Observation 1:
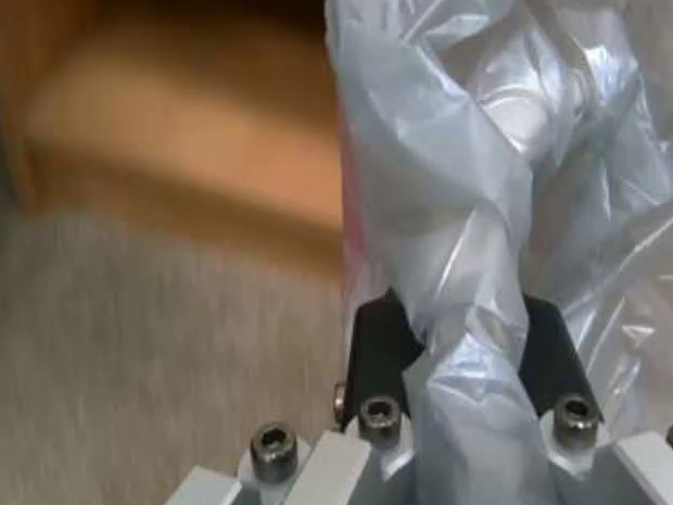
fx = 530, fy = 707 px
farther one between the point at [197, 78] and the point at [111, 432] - The point at [197, 78]
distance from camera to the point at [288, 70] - 510 millimetres
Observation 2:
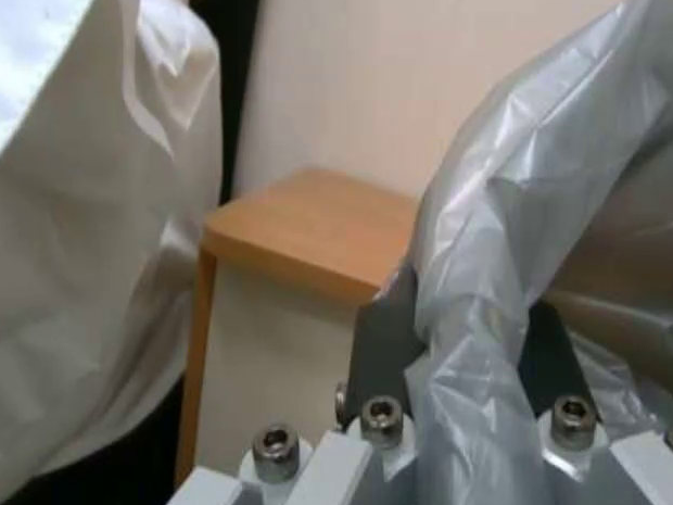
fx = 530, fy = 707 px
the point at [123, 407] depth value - 432 millimetres
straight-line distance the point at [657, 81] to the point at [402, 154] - 566 millimetres
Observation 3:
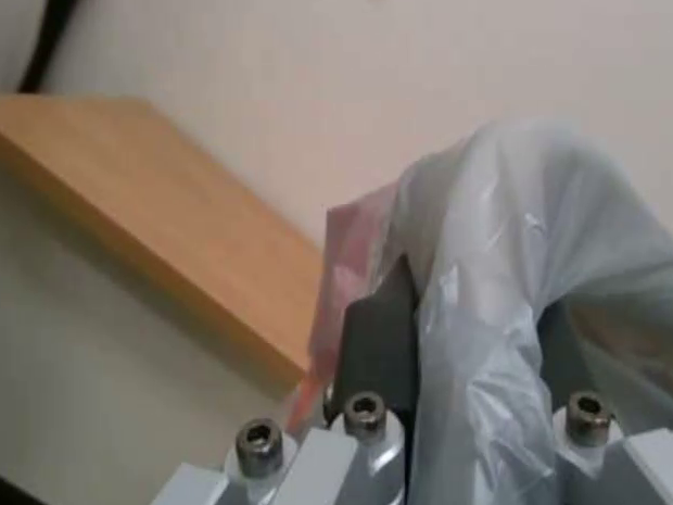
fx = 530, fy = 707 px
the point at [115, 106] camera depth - 542 millimetres
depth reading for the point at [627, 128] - 679 millimetres
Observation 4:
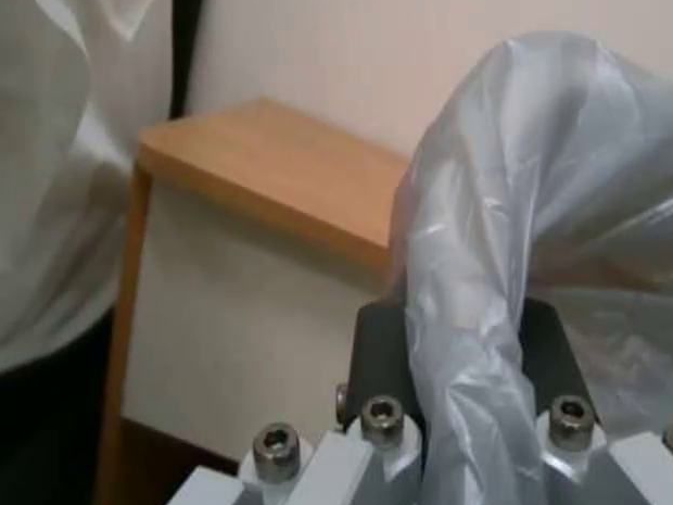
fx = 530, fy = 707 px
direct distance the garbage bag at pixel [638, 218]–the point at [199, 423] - 347 millimetres
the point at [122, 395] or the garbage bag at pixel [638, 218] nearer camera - The garbage bag at pixel [638, 218]
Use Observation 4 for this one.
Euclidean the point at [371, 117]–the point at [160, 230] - 353 millimetres
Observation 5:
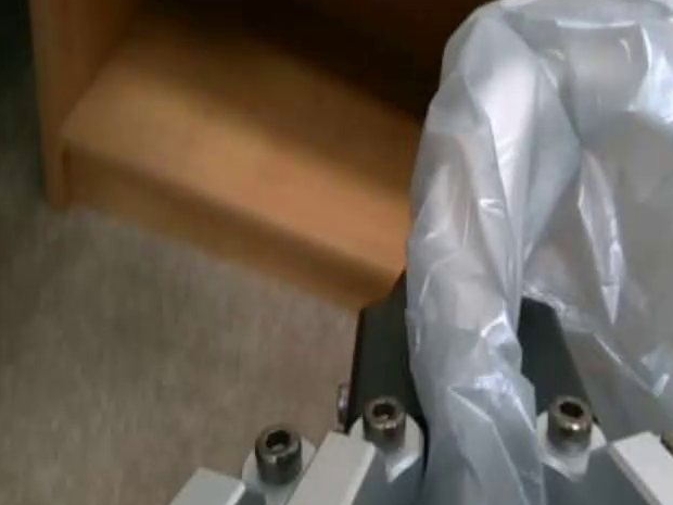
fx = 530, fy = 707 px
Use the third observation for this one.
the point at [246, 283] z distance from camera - 407 millimetres
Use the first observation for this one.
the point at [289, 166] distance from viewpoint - 442 millimetres
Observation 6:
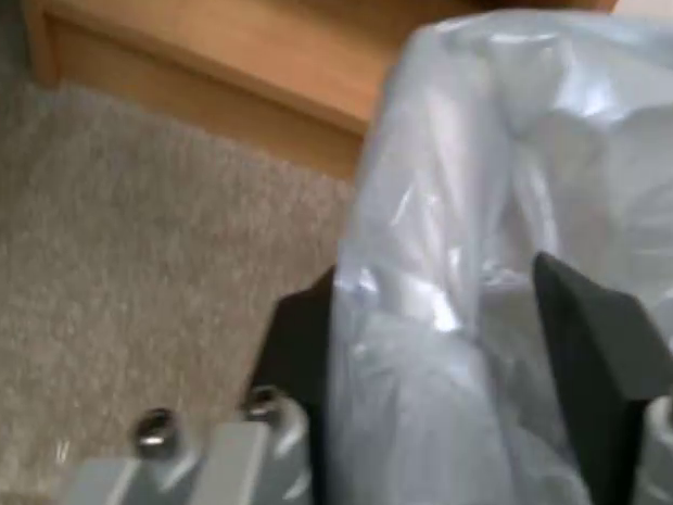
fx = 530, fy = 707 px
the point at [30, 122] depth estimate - 436 millimetres
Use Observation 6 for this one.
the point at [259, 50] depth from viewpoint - 441 millimetres
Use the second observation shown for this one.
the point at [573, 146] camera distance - 109 millimetres
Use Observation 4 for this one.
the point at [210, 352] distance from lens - 392 millimetres
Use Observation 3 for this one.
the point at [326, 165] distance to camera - 678 millimetres
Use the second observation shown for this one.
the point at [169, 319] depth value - 519 millimetres
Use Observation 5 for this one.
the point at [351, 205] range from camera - 504 millimetres
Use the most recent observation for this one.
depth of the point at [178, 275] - 408 millimetres
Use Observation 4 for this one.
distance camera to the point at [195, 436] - 408 millimetres
